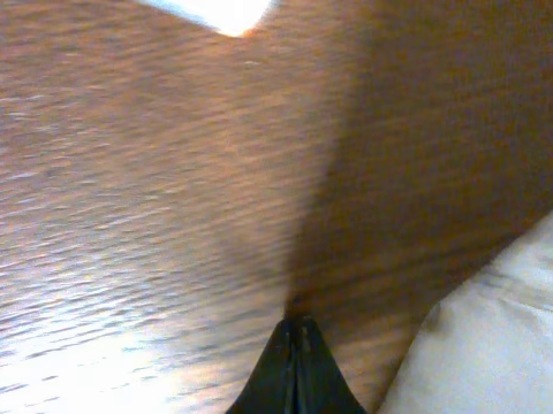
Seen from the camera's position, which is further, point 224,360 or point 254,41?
point 224,360

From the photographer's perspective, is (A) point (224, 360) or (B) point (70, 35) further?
(A) point (224, 360)

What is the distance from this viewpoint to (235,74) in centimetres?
8.3

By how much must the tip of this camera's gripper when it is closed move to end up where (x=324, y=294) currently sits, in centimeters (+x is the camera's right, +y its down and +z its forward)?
(0.7, -1.1, 0.2)

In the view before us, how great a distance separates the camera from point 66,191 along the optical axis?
0.09 meters

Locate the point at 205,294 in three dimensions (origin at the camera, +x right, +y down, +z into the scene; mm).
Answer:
(-18, 22, 96)

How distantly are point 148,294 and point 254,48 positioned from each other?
0.211 ft

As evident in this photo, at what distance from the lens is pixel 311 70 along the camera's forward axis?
8.3 cm

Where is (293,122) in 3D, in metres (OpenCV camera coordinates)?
(0.004, -0.019, 0.086)

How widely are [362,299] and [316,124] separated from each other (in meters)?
0.05

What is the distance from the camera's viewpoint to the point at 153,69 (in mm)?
82

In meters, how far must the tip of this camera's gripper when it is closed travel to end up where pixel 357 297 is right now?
0.02

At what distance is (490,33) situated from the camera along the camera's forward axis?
8.1 cm

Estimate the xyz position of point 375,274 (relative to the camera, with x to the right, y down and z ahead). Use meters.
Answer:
(0.026, 0.017, 0.095)

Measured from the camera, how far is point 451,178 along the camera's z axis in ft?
0.29

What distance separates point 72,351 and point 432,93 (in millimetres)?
111

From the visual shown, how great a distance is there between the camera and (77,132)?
8.6 cm

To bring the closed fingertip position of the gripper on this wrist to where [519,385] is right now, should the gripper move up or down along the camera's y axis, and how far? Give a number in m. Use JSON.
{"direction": "down", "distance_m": 0.019}

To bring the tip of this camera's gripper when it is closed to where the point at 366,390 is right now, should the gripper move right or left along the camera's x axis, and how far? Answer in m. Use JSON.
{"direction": "right", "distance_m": 0.021}

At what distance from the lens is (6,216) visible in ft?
0.30

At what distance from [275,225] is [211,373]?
0.04 m

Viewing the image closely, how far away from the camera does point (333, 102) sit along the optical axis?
0.277 ft

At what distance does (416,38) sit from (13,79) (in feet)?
0.29

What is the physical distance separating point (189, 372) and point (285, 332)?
0.111ft
